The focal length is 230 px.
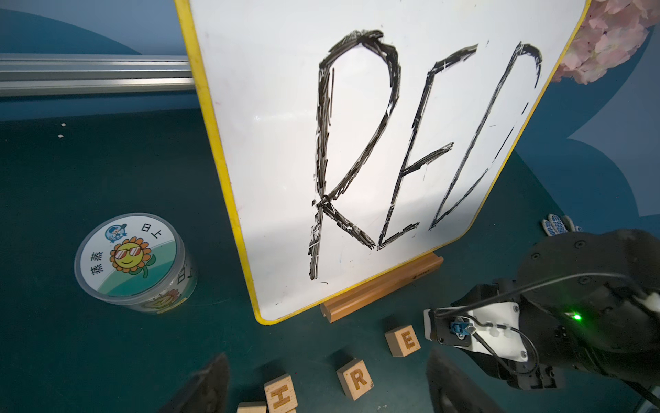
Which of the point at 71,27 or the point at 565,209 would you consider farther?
the point at 565,209

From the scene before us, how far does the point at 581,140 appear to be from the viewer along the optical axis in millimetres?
546

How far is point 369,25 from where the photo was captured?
0.13 m

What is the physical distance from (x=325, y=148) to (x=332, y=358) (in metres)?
0.25

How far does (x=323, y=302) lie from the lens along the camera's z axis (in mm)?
277

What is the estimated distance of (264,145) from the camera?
14.2cm

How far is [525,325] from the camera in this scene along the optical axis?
223mm

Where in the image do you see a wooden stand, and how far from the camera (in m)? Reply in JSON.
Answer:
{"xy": [382, 286], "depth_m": 0.297}

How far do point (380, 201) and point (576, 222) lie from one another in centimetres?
67.2

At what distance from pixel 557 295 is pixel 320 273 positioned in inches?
7.44

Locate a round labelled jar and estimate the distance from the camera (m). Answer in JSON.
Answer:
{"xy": [131, 260], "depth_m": 0.213}

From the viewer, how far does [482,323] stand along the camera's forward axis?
222mm

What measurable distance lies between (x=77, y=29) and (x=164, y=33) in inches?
3.60

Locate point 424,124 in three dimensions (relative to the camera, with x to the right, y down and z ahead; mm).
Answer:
(85, -79, 197)

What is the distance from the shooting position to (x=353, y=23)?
12.8cm

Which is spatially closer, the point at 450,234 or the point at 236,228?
the point at 236,228

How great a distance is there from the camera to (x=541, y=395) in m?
0.35

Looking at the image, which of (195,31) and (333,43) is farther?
(333,43)

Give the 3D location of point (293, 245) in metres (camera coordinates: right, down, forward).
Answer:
(-0.028, 0.017, 0.201)
